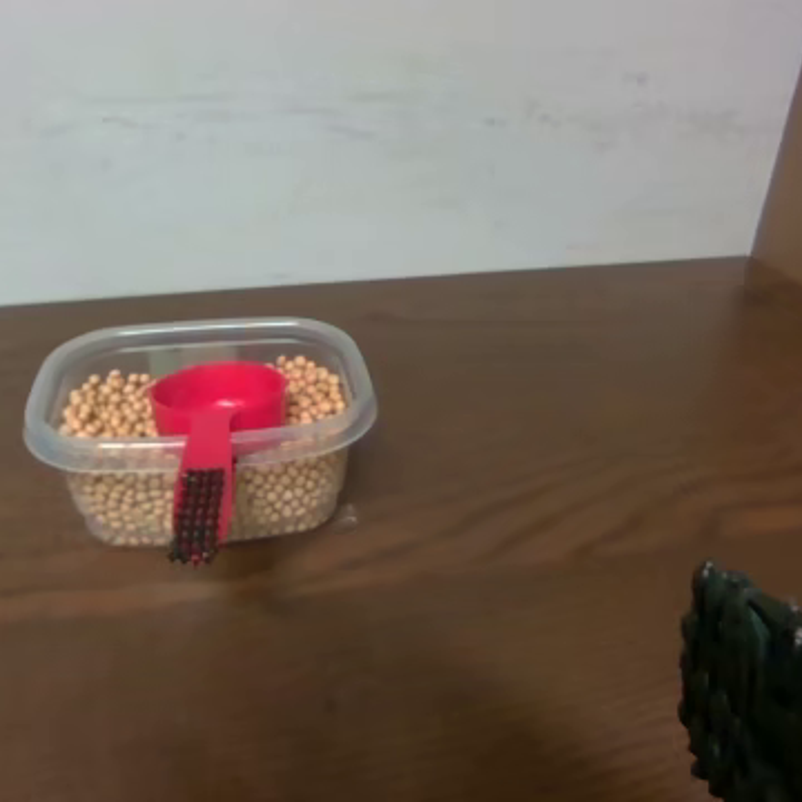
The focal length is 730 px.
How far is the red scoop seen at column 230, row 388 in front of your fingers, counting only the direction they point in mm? 261 millimeters
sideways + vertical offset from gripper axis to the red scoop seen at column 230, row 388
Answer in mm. 42 millimeters left and 76 millimeters down
